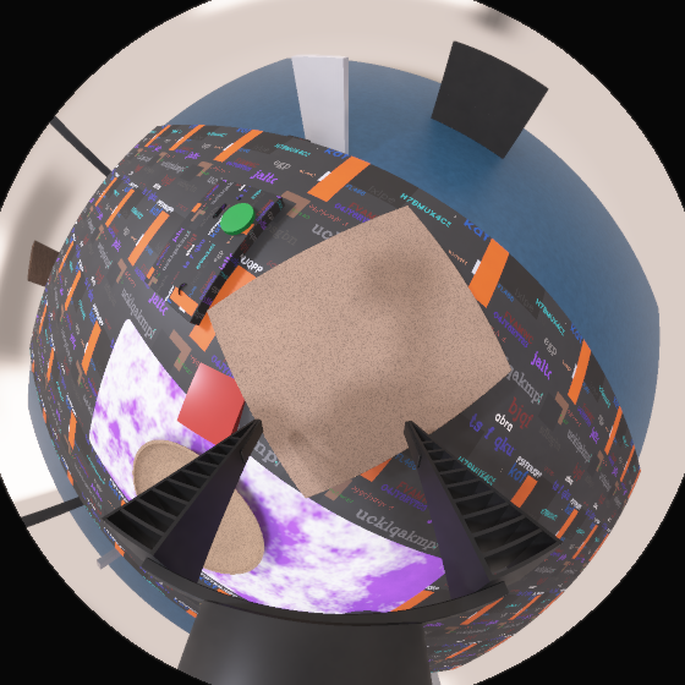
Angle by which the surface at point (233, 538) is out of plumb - 90°
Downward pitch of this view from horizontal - 83°
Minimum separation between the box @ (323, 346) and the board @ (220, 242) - 0.026m
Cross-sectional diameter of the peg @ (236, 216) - 0.040m
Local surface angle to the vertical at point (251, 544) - 67°
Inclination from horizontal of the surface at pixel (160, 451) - 25°
